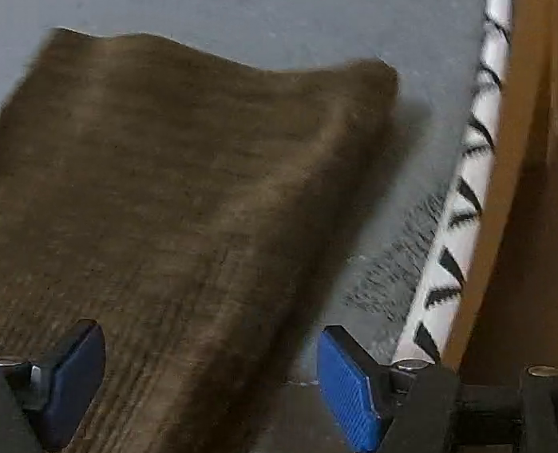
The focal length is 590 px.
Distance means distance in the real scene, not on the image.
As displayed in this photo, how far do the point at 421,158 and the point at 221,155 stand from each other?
0.090 metres

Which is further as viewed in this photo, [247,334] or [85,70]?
[85,70]

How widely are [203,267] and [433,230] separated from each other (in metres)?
0.095

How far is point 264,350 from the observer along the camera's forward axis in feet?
0.756

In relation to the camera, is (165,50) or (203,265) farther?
(165,50)

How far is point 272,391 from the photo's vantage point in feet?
0.738

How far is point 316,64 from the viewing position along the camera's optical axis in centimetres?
31.6

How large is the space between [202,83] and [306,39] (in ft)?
0.238

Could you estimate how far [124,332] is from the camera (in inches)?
9.62

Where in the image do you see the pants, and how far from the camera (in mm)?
[155,204], 274 mm

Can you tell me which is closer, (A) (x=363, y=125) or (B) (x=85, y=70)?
(A) (x=363, y=125)

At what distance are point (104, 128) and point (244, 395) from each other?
0.521 ft

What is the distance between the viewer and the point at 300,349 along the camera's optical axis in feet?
0.756

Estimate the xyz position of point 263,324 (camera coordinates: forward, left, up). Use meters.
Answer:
(0.230, 0.006, -0.037)

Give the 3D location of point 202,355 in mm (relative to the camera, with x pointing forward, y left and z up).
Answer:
(223, 28, -49)

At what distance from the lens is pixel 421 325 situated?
22.4cm

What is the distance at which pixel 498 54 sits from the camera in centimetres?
27.0

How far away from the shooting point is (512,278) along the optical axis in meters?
0.634
